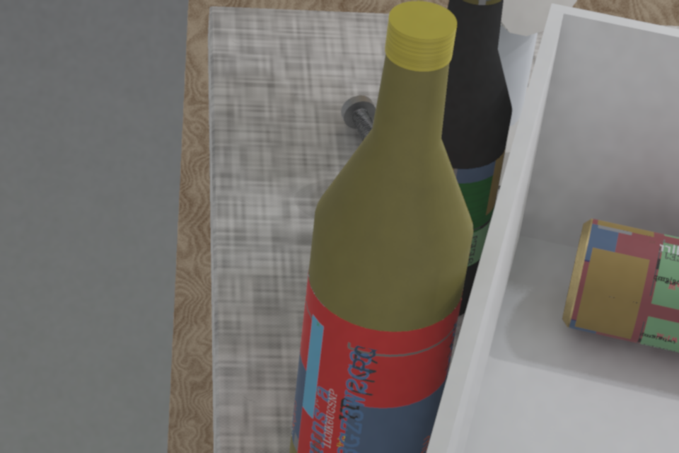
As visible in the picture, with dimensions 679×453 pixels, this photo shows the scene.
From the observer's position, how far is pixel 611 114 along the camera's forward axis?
1.109 m

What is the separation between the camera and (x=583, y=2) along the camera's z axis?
161.1 cm

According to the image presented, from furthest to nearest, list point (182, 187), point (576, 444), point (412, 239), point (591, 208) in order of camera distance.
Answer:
point (182, 187)
point (591, 208)
point (576, 444)
point (412, 239)

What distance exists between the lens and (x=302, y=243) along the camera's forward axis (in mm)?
1160

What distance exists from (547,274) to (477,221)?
0.323 ft

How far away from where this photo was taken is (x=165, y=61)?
2608 millimetres

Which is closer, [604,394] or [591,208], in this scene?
[604,394]

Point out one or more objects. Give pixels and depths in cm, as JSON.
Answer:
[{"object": "bottle", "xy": [387, 262], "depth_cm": 86.0}]

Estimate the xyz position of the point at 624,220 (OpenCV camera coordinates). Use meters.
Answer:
(0.176, -0.004, 1.155)

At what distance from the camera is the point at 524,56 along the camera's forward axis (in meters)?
1.181

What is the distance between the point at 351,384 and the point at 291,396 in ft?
0.497

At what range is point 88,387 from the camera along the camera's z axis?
2.107 metres

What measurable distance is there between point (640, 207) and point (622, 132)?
0.184 ft

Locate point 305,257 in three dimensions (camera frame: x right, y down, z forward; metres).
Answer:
(-0.021, 0.019, 1.150)

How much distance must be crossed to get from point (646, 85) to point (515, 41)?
0.108 meters

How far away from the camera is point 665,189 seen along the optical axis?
3.718 feet

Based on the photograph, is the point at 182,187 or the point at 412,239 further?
the point at 182,187

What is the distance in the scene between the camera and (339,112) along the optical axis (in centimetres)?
126.9
